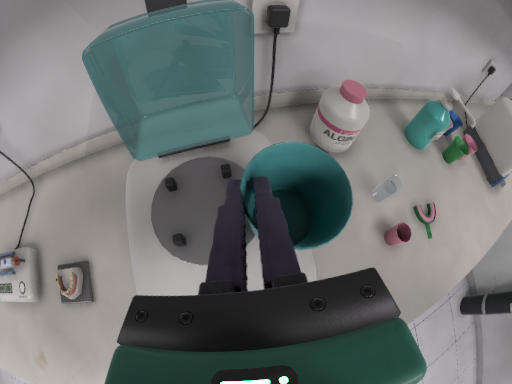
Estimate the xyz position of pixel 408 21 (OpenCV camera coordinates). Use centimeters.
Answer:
(36.2, -40.5, 31.7)

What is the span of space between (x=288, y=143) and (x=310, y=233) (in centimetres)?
9.0

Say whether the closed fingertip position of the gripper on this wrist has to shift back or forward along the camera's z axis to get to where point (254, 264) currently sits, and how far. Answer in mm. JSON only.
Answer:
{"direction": "forward", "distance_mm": 68}

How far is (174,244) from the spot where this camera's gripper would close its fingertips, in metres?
0.116

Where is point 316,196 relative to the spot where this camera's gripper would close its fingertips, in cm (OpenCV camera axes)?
(6.2, 0.7, 3.3)

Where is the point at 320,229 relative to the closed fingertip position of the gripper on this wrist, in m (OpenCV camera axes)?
(0.061, 0.036, 0.014)

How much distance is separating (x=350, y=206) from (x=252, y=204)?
0.298 ft

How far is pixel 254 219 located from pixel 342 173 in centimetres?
9.5

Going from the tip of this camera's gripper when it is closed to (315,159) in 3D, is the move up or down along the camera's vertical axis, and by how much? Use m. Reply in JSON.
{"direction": "up", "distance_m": 0.023}

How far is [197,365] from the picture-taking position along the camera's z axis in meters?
0.039

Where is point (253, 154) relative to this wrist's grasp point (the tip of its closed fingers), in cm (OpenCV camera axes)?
(0.2, -4.7, 12.2)

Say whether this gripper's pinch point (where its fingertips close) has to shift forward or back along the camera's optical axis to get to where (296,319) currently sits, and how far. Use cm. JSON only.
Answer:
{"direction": "back", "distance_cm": 11.9}

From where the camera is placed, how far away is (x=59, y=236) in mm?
370

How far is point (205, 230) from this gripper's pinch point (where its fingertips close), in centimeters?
10.5

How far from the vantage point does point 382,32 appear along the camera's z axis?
354 millimetres

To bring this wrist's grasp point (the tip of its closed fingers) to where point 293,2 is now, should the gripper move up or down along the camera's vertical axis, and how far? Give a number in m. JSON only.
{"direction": "up", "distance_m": 0.317}

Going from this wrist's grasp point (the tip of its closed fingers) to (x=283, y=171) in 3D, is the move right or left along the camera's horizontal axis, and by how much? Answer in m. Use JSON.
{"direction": "right", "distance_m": 0.030}

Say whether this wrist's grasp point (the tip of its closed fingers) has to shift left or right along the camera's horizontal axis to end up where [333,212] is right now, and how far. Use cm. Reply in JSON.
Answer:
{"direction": "right", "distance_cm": 6.9}

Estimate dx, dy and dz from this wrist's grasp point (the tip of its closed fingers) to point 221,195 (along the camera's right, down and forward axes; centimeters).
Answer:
(-3.6, 0.7, 9.6)

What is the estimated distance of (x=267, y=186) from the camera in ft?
0.481
